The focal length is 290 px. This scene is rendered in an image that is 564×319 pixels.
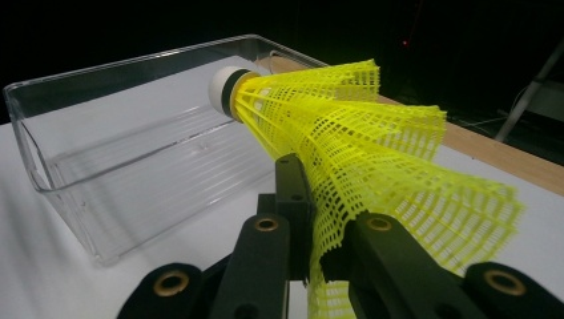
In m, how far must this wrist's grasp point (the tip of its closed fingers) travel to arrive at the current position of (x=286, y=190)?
0.034

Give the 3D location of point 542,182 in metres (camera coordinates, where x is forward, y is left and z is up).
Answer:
(0.314, -0.285, -0.026)

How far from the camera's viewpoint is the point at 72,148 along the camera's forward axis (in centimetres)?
29.5

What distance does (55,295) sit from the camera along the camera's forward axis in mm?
186

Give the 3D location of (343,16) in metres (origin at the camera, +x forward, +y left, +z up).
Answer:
(1.388, -0.301, 0.689)

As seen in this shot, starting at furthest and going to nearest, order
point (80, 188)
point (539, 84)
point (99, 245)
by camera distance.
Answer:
1. point (539, 84)
2. point (99, 245)
3. point (80, 188)

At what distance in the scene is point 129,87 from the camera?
30.0 cm

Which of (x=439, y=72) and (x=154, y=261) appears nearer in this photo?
(x=154, y=261)

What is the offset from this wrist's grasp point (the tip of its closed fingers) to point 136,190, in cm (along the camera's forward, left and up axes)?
(7.4, 10.3, -1.4)

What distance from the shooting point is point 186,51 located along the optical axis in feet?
1.051

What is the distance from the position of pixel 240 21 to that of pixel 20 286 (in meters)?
1.099

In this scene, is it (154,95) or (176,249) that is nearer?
(176,249)

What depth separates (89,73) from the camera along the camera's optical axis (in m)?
0.265

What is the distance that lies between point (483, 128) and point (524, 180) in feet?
4.699

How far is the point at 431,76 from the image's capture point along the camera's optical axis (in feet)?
4.965

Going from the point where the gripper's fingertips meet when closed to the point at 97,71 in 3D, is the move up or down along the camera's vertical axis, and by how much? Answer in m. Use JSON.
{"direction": "up", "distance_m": 0.089}

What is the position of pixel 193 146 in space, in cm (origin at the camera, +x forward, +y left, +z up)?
(19.7, 6.0, 0.9)

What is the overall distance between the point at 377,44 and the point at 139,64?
142.9cm

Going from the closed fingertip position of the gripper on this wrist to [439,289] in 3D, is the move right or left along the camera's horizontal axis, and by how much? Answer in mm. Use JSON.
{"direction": "right", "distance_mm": 19}

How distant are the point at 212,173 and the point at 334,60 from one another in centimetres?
143.6

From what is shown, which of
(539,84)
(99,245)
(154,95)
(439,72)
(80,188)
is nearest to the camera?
(80,188)

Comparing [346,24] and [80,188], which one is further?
[346,24]

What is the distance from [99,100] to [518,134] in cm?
172.1

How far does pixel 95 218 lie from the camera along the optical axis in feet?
0.589

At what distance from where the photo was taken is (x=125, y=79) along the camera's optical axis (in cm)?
29.2

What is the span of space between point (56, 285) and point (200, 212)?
104mm

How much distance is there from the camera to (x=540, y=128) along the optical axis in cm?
134.1
